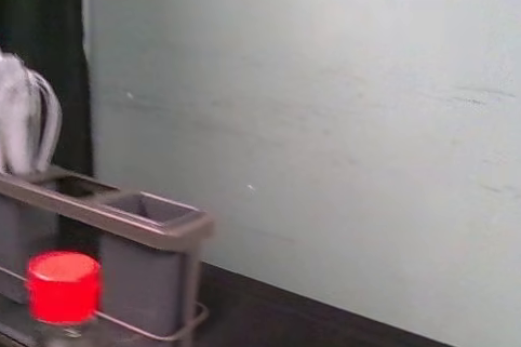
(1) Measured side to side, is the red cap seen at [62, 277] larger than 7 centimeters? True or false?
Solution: false
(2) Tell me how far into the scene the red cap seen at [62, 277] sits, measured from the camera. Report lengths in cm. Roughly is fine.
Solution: Its depth is about 18 centimeters.
